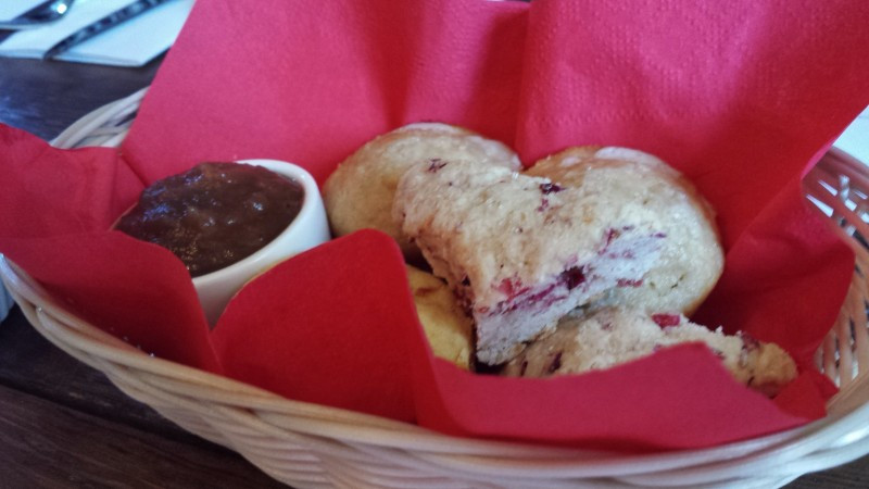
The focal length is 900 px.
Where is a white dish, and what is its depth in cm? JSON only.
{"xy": [274, 251], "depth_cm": 27.5}
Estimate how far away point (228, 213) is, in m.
0.285
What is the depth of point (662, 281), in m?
0.262
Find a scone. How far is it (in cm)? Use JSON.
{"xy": [644, 340], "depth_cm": 23.1}
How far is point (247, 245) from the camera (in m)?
0.279
